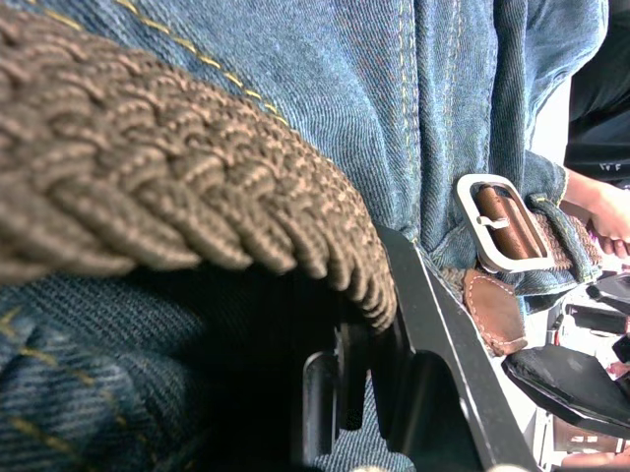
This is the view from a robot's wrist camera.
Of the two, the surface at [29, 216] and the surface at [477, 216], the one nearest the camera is the surface at [29, 216].
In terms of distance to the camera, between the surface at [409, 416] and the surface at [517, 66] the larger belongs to the surface at [517, 66].
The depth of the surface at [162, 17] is 6 cm.
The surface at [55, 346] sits 6 cm from the camera.
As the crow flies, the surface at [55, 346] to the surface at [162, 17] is 6 cm.
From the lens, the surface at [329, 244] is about 5 cm away.
